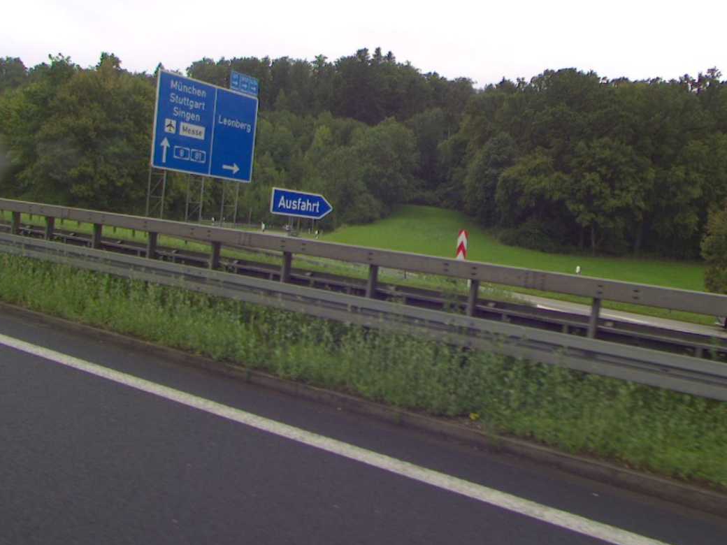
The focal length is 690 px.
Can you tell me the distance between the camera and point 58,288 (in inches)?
403

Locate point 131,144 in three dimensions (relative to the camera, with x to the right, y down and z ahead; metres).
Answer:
(-16.39, -8.70, 49.34)

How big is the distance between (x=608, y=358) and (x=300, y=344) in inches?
140

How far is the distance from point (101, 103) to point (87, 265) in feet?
141

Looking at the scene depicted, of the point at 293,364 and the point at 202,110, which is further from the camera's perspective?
the point at 202,110

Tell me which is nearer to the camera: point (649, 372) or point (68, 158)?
point (649, 372)

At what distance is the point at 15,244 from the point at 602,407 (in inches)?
374

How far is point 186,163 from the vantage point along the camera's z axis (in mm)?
31603

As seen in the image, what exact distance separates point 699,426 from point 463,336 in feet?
7.61

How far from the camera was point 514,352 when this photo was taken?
21.9 ft

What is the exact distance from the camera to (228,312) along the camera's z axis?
8486 mm

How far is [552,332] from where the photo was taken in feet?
23.5

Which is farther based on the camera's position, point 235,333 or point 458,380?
point 235,333

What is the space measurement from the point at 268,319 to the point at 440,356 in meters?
2.35

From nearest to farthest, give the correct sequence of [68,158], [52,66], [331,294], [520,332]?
1. [520,332]
2. [331,294]
3. [68,158]
4. [52,66]

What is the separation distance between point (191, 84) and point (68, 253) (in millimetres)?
22371

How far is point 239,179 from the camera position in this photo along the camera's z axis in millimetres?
34247

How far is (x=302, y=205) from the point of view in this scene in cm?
2727

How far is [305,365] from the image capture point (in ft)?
24.6

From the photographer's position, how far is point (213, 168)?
32.9 metres

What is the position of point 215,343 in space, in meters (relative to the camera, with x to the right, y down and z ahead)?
(-1.75, 0.81, 8.31)

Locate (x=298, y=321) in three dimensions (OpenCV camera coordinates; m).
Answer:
(-0.82, 0.60, 8.88)

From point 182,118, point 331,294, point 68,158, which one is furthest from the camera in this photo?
point 68,158
